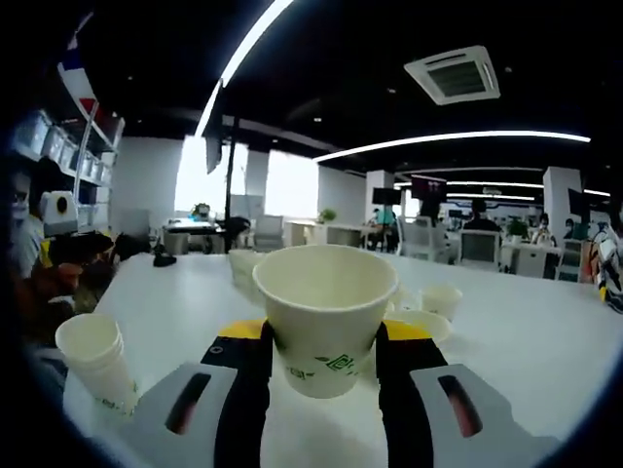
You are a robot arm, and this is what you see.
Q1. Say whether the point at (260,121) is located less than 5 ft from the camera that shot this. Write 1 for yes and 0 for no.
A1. 0

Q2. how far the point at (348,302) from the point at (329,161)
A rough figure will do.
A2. 21 ft

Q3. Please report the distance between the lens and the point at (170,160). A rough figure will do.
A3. 12 ft

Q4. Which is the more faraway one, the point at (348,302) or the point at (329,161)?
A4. the point at (329,161)

